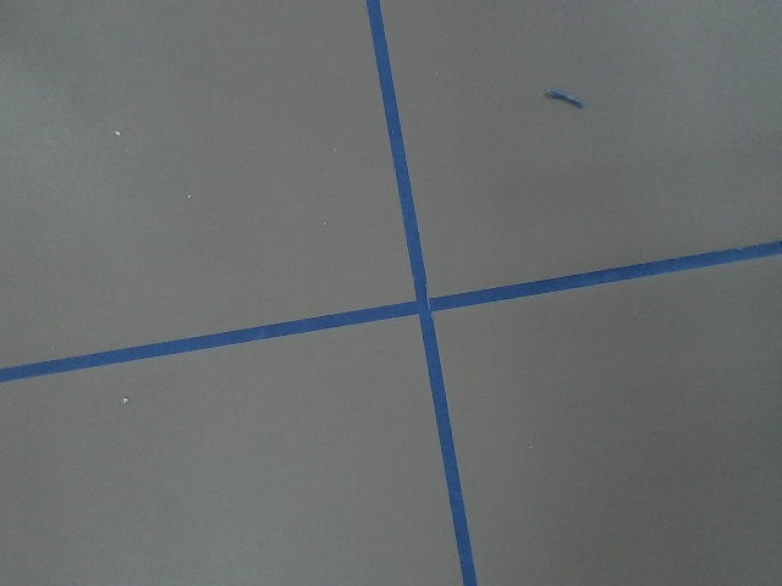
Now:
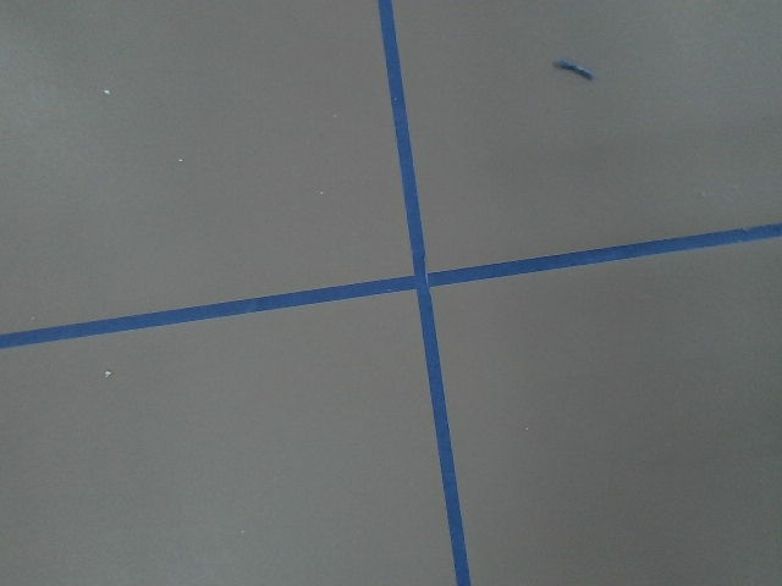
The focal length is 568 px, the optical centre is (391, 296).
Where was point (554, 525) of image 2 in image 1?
[558, 540]
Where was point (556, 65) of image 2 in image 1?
[547, 95]
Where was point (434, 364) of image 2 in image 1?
[437, 386]
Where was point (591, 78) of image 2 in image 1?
[582, 107]
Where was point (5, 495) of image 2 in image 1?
[31, 519]
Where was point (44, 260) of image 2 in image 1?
[63, 294]
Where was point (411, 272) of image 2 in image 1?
[413, 298]
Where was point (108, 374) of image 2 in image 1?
[126, 401]
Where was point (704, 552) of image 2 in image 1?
[706, 564]
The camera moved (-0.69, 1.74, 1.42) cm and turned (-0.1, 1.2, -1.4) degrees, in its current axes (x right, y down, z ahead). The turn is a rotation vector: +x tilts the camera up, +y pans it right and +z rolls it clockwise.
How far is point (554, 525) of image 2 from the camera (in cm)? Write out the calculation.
In image 1: (558, 540)
Lens distortion: small
With the camera's turn undone = (558, 540) rotated by (0.1, -1.2, 1.4) degrees = (539, 541)
Disparity in y = 541 - 525 = 16 px
Pixels from centre = 541 - 296 = 245 px
Depth = (focal length * move down - pixels from centre * move ahead) / disparity = (568 * 1.74 - 245 * 1.42) / 16 = (988.32 - 347.9) / 16 = 640.42 / 16 = 40.0 cm
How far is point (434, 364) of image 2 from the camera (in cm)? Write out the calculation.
In image 1: (437, 386)
Lens distortion: small
With the camera's turn undone = (437, 386) rotated by (0.1, -1.2, 1.4) degrees = (423, 386)
Disparity in y = 386 - 364 = 22 px
Pixels from centre = 386 - 296 = 90 px
Depth = (focal length * move down - pixels from centre * move ahead) / disparity = (568 * 1.74 - 90 * 1.42) / 22 = (988.32 - 127.8) / 22 = 860.52 / 22 = 39.1 cm
